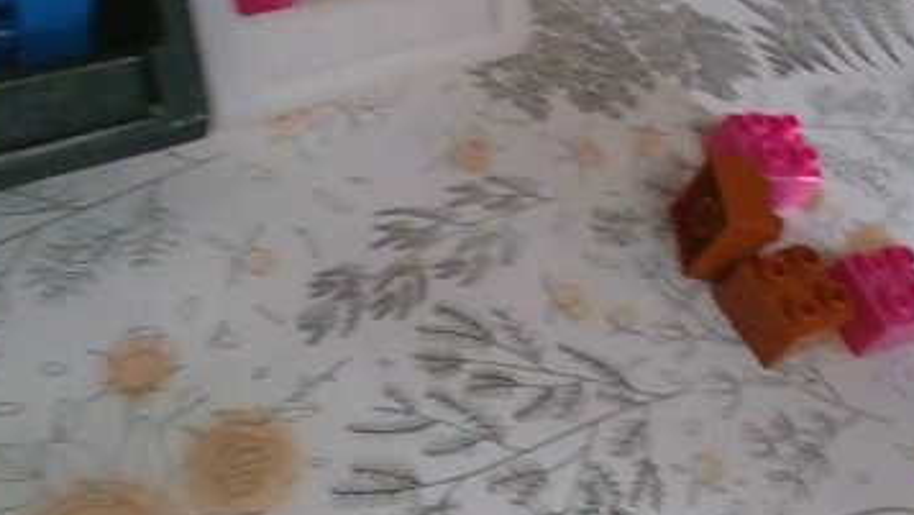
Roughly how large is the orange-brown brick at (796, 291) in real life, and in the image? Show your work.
Real span ≈ 3.7 cm
Edges: (741, 332), (826, 269)
Span in pixels = √((826 − 741)² + (332 − 269)²) = 106 px
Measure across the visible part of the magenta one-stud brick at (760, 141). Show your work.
Real span ≈ 4.2 cm
Edges: (727, 116), (818, 186)
Span in pixels = √((818 − 727)² + (186 − 116)²) = 115 px
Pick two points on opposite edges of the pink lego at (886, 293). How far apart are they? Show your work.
Real span ≈ 3.4 cm
Edges: (874, 251), (901, 345)
Span in pixels = √((901 − 874)² + (345 − 251)²) = 98 px
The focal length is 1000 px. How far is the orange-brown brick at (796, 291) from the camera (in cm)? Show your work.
Distance = focal length × real span ÷ span in pixels = 1000 × 3.7 ÷ 106 = 34.9 cm
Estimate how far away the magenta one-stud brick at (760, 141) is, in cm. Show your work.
Distance = focal length × real span ÷ span in pixels = 1000 × 4.2 ÷ 115 = 36.5 cm
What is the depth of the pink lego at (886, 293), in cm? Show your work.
Distance = focal length × real span ÷ span in pixels = 1000 × 3.4 ÷ 98 = 34.7 cm
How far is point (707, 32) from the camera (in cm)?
43.3
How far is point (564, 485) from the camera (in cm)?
28.4
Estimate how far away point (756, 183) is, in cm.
33.5
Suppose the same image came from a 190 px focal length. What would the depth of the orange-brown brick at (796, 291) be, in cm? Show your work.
Distance = focal length × real span ÷ span in pixels = 190 × 3.7 ÷ 106 = 6.6 cm
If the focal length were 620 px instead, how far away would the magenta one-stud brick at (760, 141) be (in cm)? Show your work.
Distance = focal length × real span ÷ span in pixels = 620 × 4.2 ÷ 115 = 22.6 cm
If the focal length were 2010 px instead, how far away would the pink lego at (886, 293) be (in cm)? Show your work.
Distance = focal length × real span ÷ span in pixels = 2010 × 3.4 ÷ 98 = 69.7 cm
